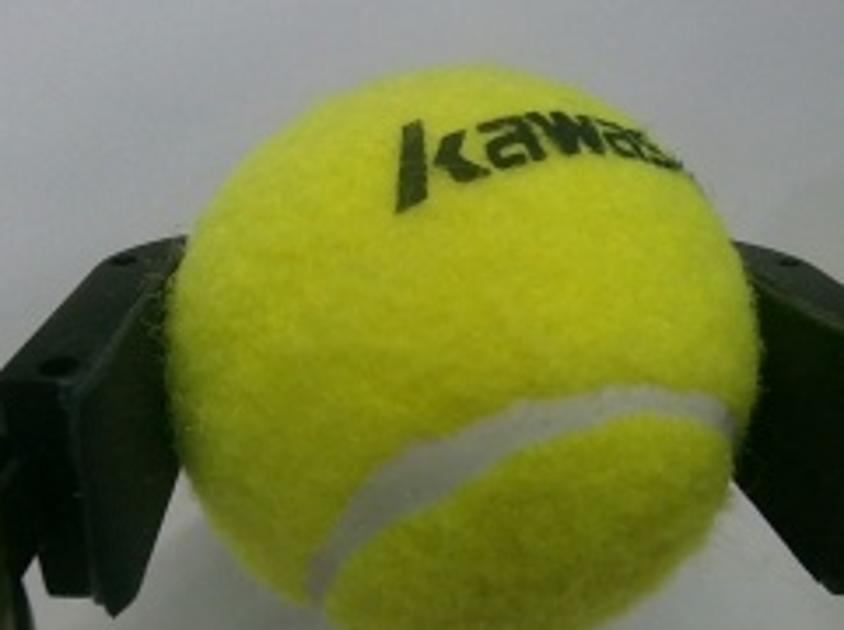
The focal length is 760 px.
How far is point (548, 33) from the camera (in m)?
0.20
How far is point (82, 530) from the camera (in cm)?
7.9
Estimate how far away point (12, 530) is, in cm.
7.6
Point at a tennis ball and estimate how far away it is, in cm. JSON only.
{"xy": [464, 323], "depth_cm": 7.1}
